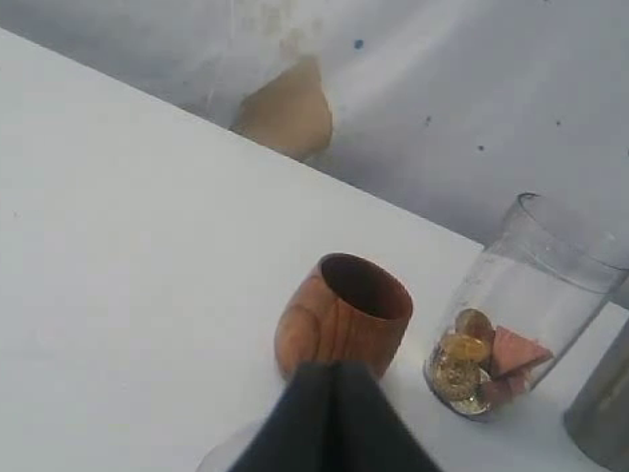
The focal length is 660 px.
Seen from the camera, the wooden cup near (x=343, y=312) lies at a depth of 36.7 cm.
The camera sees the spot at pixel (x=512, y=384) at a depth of 45.8 cm.
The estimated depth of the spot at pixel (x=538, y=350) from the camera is 44.6 cm.
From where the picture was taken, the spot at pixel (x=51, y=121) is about 57.5 cm away.
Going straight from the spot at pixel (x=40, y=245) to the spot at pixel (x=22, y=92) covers 23.3 cm.
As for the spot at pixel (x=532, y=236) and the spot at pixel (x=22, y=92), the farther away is the spot at pixel (x=22, y=92).
